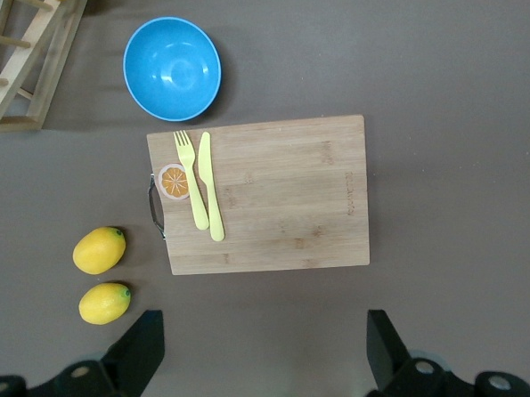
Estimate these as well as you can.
The orange located at <173, 183> - up or down from the gripper axis in the wrist image?
(A) up
(B) down
A
In which direction and by how much should the end effector translate sideways to align with the orange located at <173, 183>?
(A) 17.1 centimetres to the right
(B) 17.1 centimetres to the left
B
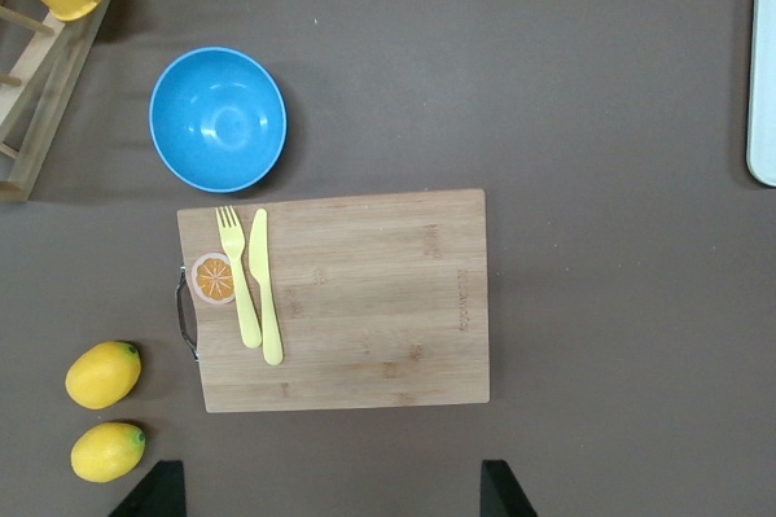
The orange located at <213, 285> - up or down from the gripper axis in the wrist image?
(A) up
(B) down
A
In which direction and by how much should the end effector translate sideways to align with the orange located at <213, 285>?
(A) 15.9 centimetres to the right
(B) 15.9 centimetres to the left
B
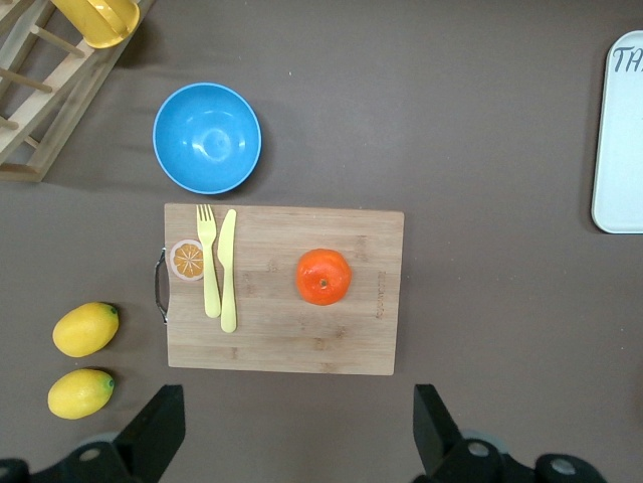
In which direction and by how much should the end effector translate sideways to align with the orange located at <325, 274>?
1.0 centimetres to the right.
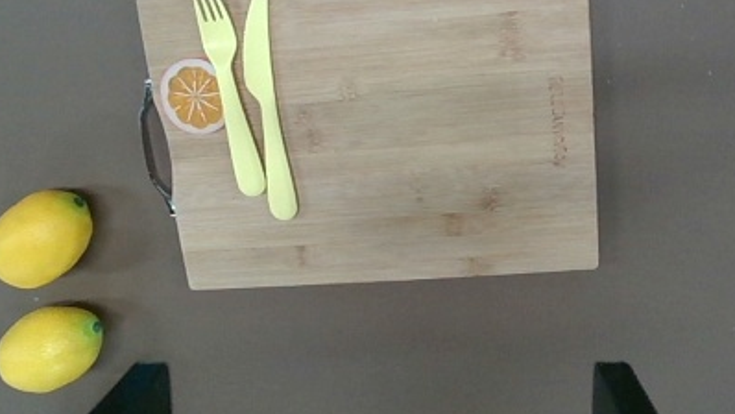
In which direction and by how much should the end effector translate sideways to align with the orange located at <191, 100>?
(A) 17.1 centimetres to the left
(B) 17.1 centimetres to the right
A
